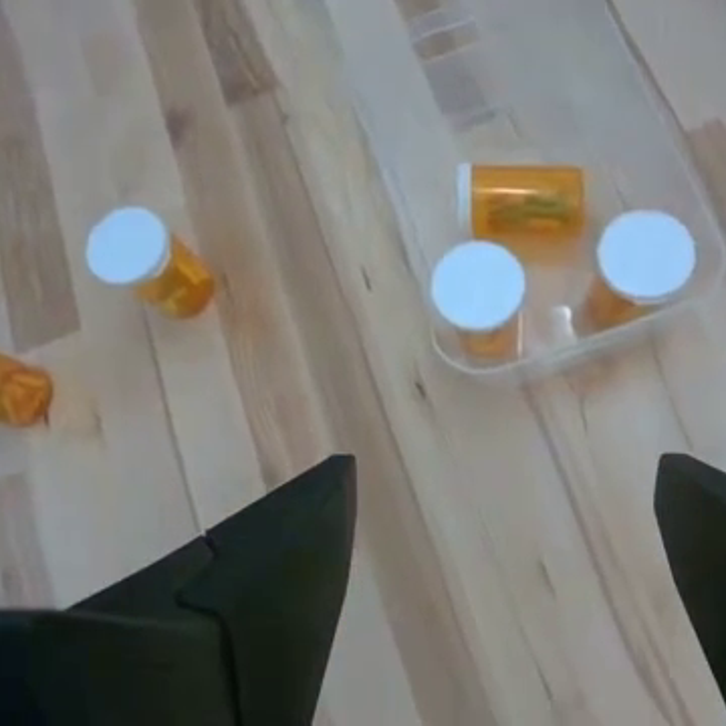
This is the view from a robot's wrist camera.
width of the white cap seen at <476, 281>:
4.4 cm
